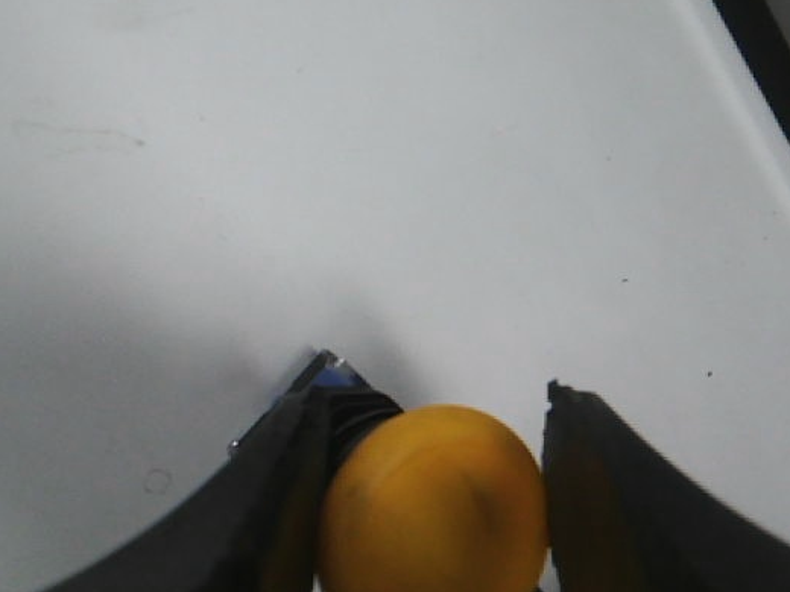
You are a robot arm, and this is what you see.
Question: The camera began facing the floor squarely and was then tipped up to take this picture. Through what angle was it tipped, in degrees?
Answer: 23

